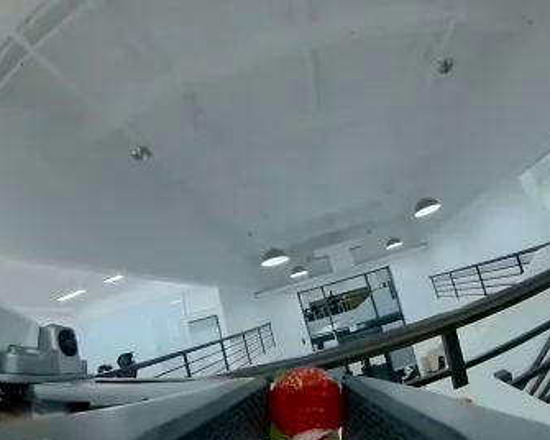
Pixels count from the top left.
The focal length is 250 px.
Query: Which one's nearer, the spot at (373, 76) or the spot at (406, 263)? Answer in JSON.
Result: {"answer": "spot at (373, 76)"}
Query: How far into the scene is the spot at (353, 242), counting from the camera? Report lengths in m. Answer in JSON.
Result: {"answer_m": 7.23}
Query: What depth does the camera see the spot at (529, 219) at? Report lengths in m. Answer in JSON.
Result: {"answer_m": 3.31}
